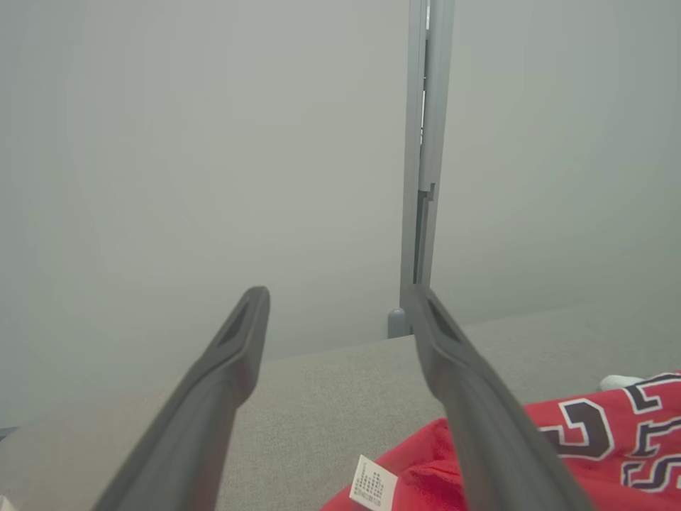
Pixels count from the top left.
Depth reading at point (45,279)? Answer in millimetres. No need to be exact.
Answer:
Approximately 574 millimetres.
Depth reading at point (344,334)? Answer in millimetres. No need to be exact.
Answer:
Approximately 735 millimetres.
Depth reading at point (297,34)? Answer in millimetres. No need to be exact.
Answer:
Approximately 511 millimetres.
Depth reading at point (671,42)? Answer in millimetres. No need to be exact.
Answer:
Approximately 613 millimetres.
